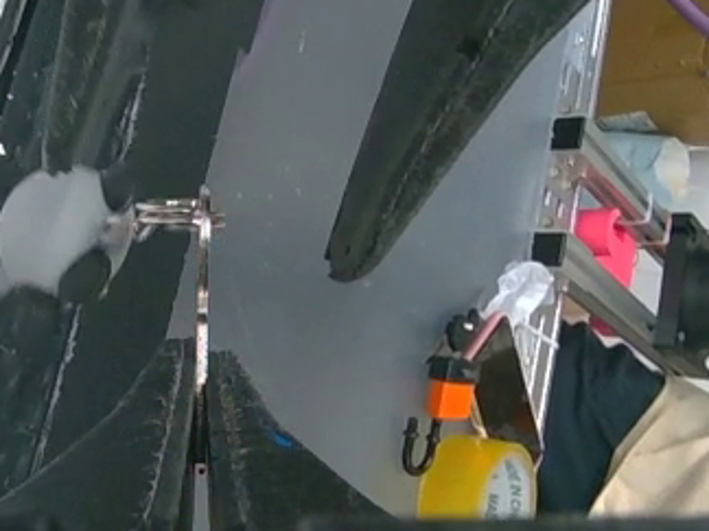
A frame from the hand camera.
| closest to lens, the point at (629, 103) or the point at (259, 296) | point at (259, 296) |
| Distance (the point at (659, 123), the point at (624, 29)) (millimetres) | 242 |
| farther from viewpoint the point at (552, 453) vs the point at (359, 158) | point at (552, 453) |
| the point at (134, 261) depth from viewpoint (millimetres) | 394 |
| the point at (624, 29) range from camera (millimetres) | 2187 |
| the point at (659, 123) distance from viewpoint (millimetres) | 2215 |
